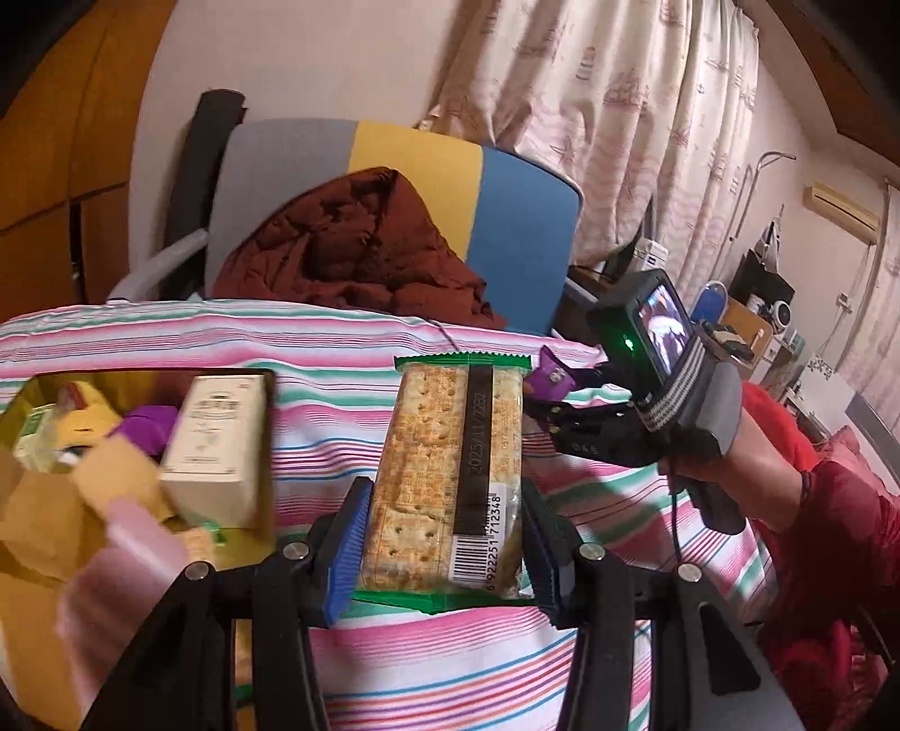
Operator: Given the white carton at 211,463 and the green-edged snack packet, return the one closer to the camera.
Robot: The green-edged snack packet
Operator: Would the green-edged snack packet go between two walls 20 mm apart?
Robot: No
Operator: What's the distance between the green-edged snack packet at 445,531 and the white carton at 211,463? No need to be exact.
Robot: 136 mm
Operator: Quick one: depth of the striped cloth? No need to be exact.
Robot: 131 mm
